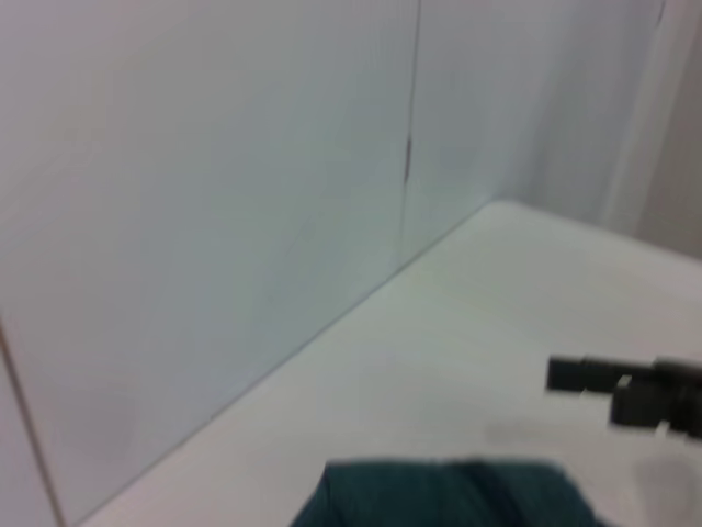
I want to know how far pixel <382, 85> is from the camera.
51 cm
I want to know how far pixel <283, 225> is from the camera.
49 cm
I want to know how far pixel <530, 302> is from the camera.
67 cm
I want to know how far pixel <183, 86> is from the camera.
36 cm
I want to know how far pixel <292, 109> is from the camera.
44 cm
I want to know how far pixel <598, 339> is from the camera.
63 cm
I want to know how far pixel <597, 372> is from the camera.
42 cm
